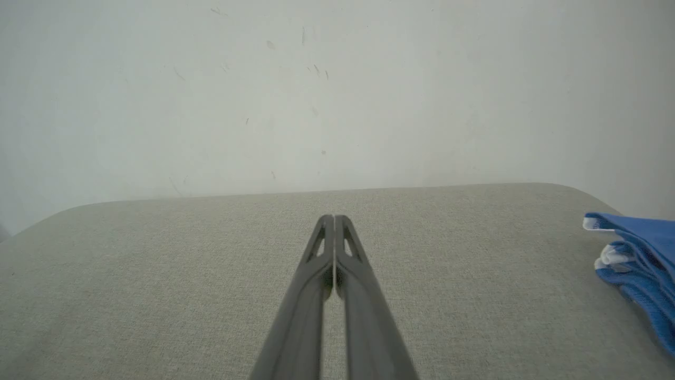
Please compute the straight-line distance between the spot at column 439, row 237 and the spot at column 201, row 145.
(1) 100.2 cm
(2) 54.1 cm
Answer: (2) 54.1 cm
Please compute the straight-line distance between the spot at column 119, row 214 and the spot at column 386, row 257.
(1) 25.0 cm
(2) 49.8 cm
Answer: (2) 49.8 cm
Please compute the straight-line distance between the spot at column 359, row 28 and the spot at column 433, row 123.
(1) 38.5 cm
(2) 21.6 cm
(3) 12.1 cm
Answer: (2) 21.6 cm
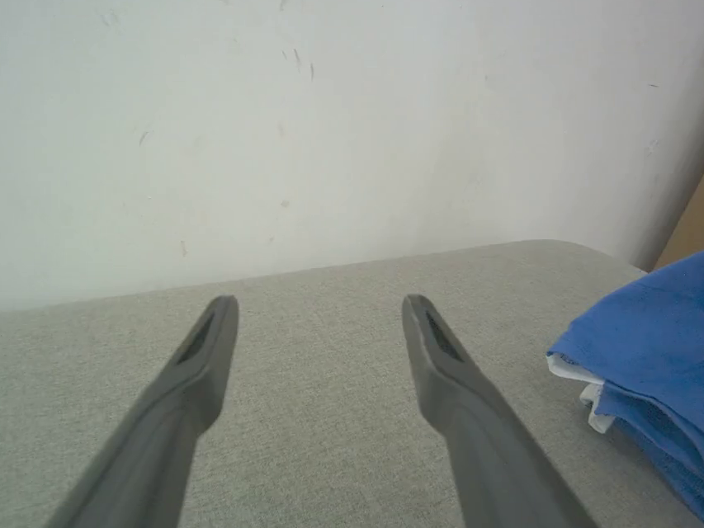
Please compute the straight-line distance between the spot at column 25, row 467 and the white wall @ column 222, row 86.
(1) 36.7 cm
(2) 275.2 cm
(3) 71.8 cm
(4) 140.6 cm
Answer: (1) 36.7 cm
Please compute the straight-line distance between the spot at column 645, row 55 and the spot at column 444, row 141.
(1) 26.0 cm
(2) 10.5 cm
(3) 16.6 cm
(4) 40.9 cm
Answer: (4) 40.9 cm
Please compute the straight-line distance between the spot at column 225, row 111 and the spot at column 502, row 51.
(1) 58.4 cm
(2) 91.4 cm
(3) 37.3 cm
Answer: (3) 37.3 cm
